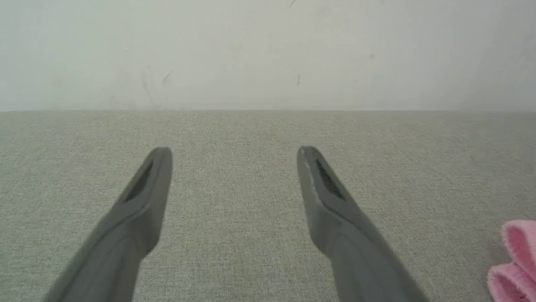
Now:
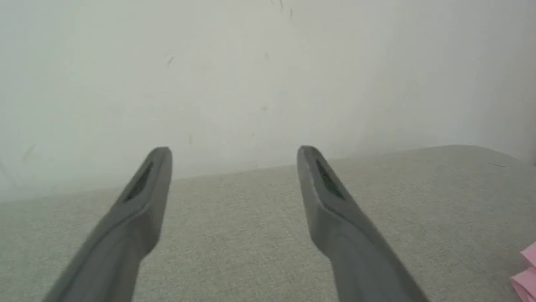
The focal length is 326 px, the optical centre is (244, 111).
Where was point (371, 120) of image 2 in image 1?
[479, 80]
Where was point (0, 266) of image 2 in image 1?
[172, 143]
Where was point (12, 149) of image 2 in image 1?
[156, 71]
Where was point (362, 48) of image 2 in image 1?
[481, 2]
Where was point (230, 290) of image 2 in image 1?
[353, 182]
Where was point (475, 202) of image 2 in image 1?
out of view
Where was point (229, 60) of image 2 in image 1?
[345, 5]
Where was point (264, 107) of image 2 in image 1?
[371, 55]
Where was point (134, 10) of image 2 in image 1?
out of view
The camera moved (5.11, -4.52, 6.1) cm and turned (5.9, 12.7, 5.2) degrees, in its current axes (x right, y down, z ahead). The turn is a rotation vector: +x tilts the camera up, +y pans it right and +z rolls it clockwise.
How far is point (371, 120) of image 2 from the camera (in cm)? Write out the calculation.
Match in image 1: (479, 80)
Lens distortion: too large to triangulate
Depth ≈ 63.3 cm
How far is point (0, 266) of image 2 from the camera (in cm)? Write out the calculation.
Match in image 1: (172, 143)
Lens distortion: too large to triangulate
Depth ≈ 25.5 cm
